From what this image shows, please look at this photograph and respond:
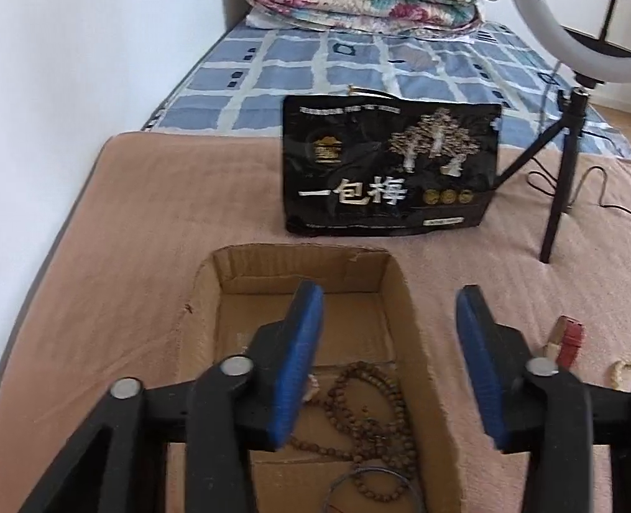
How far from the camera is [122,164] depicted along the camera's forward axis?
0.49 m

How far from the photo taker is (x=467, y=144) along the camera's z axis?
14.77 inches

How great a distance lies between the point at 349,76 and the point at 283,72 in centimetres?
14.2

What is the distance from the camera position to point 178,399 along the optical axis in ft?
0.26

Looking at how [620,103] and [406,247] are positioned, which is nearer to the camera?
[406,247]

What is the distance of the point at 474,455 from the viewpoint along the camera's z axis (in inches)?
10.48

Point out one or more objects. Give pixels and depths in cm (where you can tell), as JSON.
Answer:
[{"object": "tripod", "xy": [566, 161], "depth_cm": 35.2}, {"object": "black snack bag", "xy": [389, 170], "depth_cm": 38.8}, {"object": "blue bangle", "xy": [370, 509]}, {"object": "open cardboard box", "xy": [205, 296], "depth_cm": 32.2}, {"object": "pale bead bracelet", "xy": [629, 370]}, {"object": "red watch", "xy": [567, 339], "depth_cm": 27.7}]

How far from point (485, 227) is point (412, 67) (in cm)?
54.6

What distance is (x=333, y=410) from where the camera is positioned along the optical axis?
0.29 m

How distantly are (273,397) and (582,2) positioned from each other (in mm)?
1923

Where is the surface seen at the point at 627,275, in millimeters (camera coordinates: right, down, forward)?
(397, 42, 377)

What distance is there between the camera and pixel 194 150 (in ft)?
1.70

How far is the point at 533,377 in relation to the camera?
2.77 inches

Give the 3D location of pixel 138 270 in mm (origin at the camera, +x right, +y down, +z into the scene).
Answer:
(-193, 21, 387)

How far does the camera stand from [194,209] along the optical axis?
44.8 centimetres

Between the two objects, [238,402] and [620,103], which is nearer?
[238,402]

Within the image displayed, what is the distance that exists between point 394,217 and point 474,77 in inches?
23.73

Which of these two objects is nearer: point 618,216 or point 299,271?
point 299,271
